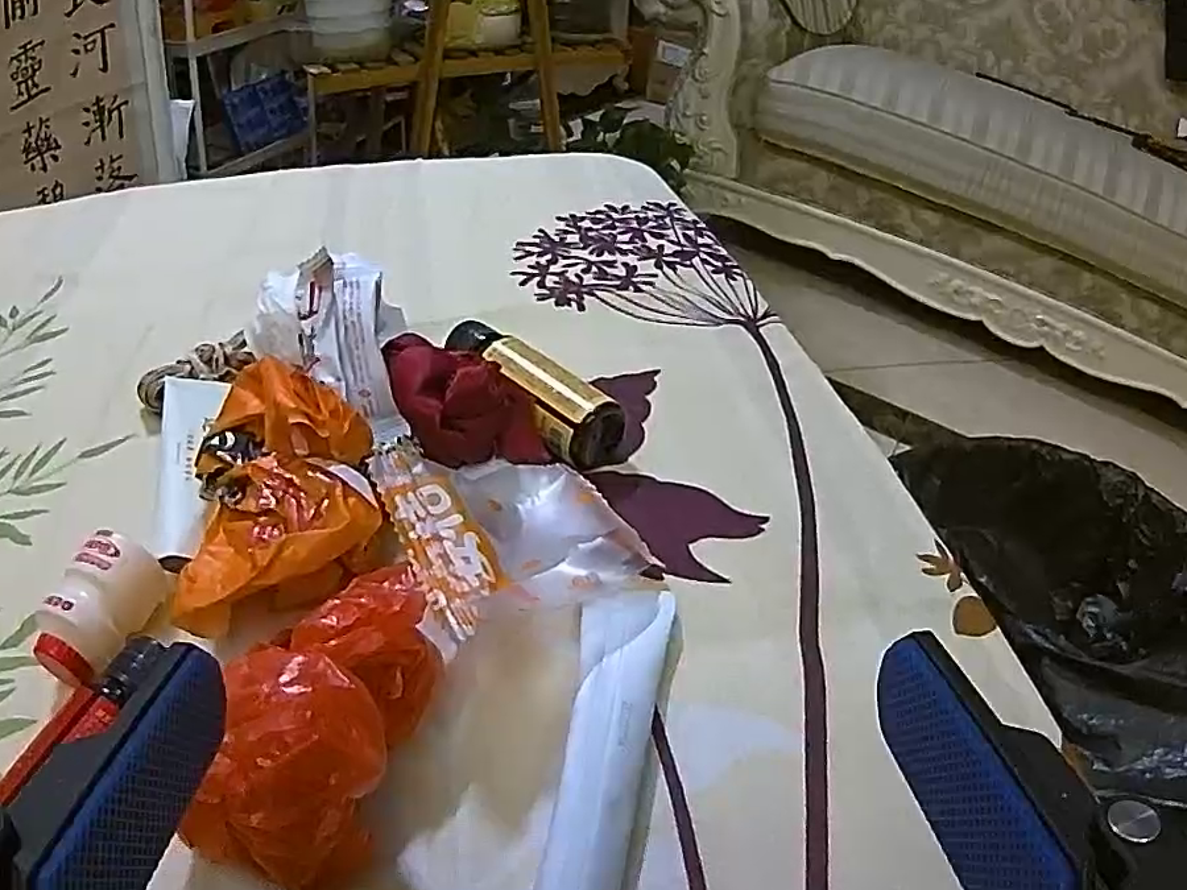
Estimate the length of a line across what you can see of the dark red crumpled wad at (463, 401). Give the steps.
Real span ≈ 3.2 cm
Opposite edges: (407, 421), (513, 384)
Apparent span = √((513 − 407)² + (421 − 384)²) = 112 px
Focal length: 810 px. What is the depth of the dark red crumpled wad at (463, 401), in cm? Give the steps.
Distance = focal length × real span ÷ apparent span = 810 × 3.2 ÷ 112 = 23.1 cm
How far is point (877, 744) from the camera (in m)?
0.175
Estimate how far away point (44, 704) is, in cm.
17.1
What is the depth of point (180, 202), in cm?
40.8
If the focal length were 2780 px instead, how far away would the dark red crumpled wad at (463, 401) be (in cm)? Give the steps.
Distance = focal length × real span ÷ apparent span = 2780 × 3.2 ÷ 112 = 79.4 cm
